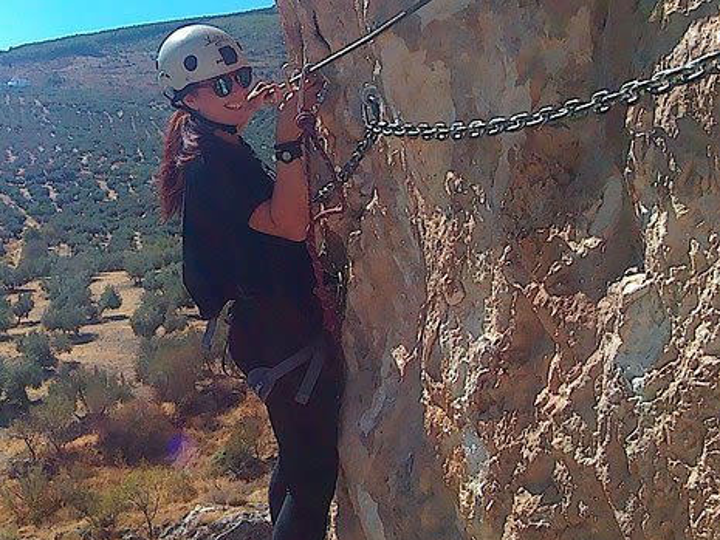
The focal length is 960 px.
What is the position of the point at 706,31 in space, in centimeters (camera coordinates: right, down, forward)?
(69, -47, 191)

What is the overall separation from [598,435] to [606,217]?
50cm

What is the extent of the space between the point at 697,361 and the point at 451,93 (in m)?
1.11

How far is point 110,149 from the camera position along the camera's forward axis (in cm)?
4712

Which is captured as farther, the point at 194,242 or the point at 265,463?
the point at 265,463

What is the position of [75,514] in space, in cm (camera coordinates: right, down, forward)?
(-373, 320, 1248)

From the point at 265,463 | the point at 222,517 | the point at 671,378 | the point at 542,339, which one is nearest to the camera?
the point at 671,378

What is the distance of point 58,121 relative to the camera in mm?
56283

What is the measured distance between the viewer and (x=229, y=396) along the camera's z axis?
15.9 m

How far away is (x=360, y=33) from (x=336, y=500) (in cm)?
176

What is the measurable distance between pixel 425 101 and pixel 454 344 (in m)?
0.71

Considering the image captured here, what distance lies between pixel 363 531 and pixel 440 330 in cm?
100

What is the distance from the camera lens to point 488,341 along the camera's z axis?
2587mm

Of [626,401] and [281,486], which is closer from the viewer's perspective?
[626,401]

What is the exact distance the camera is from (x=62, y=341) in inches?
791

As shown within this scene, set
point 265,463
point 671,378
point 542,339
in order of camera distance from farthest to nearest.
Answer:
1. point 265,463
2. point 542,339
3. point 671,378

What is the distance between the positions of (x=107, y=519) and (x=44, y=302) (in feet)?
45.0

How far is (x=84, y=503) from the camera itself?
1243 centimetres

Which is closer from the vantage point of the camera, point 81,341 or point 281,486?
point 281,486

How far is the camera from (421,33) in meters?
2.75

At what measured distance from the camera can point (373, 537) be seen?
3.32 metres

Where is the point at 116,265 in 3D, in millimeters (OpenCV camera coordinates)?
(-7046, -133, 27750)

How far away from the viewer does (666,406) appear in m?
1.97
